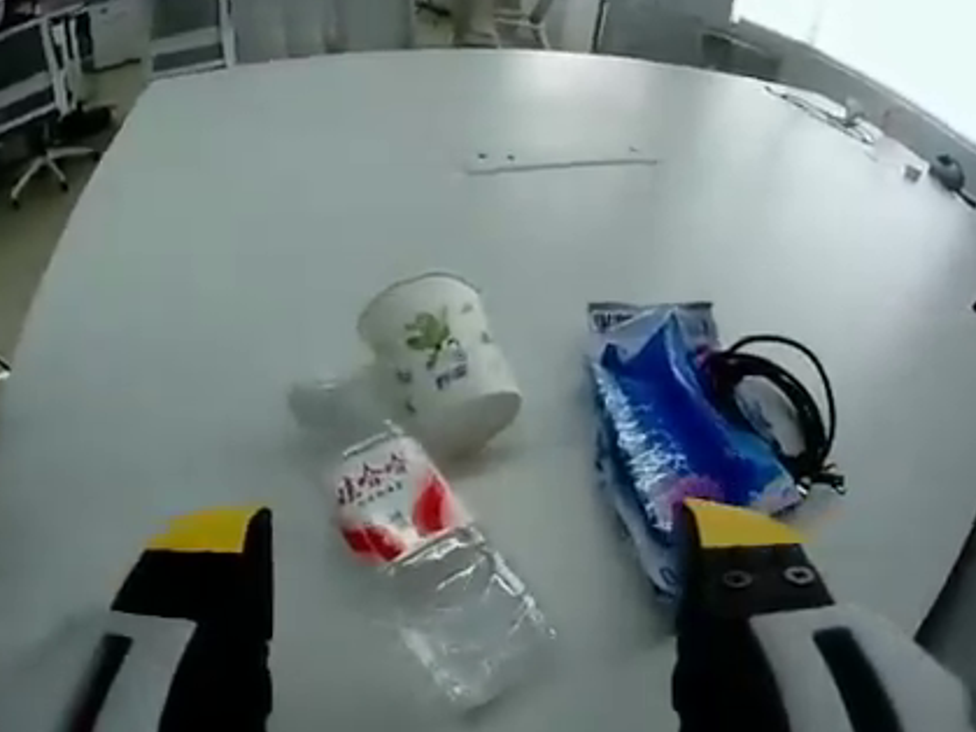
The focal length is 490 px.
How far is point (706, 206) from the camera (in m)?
0.530
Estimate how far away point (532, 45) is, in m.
2.879
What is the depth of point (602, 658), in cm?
17.6
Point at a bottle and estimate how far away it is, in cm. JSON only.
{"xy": [467, 616], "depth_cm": 19.0}
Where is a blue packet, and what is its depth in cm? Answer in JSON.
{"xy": [669, 451], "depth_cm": 23.7}
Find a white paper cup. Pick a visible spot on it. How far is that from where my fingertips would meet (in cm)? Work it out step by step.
Where the fingertips would meet: pixel (464, 487), depth: about 12.4 cm
White paper cup: pixel (425, 329), depth: about 25.3 cm
Ahead = object depth - fingertip depth = 25.3 - 12.4 = 12.9 cm
Right of the fingertips: about -2.2 cm
Down from the fingertips: about -3.4 cm
Straight-line distance = sqrt(ahead^2 + right^2 + down^2) = sqrt(12.9^2 + (-2.2)^2 + (-3.4)^2) = 13.5 cm
